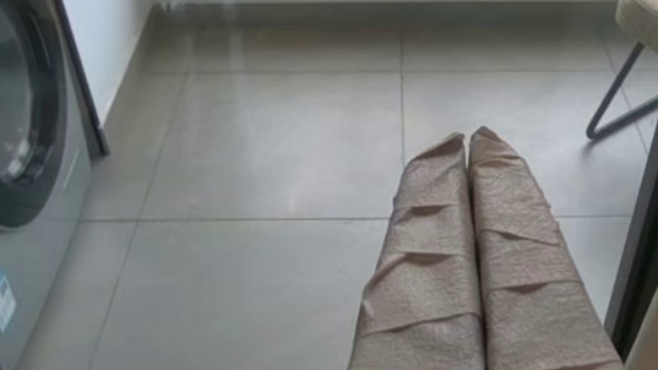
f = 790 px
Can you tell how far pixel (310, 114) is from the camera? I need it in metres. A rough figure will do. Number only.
2.0
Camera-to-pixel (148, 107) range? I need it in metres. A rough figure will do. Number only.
2.0
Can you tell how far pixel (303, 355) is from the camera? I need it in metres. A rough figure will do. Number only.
1.5
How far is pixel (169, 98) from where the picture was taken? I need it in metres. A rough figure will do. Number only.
2.1
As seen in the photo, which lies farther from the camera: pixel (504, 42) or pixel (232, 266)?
pixel (504, 42)
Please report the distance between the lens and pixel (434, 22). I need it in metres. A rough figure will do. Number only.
2.3
